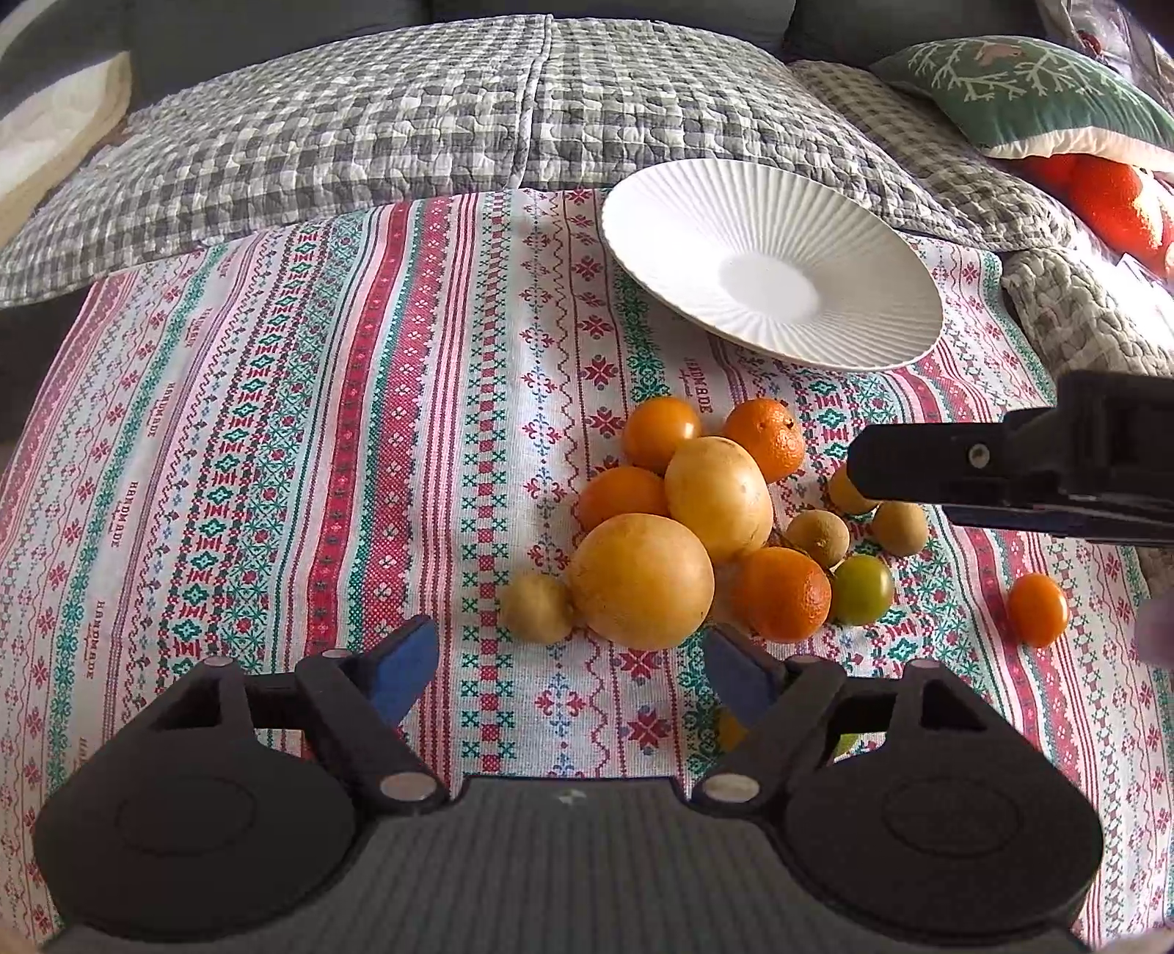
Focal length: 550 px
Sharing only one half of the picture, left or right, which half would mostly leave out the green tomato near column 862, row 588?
left

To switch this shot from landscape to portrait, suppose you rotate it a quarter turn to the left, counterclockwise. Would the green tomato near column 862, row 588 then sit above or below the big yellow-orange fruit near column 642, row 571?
above

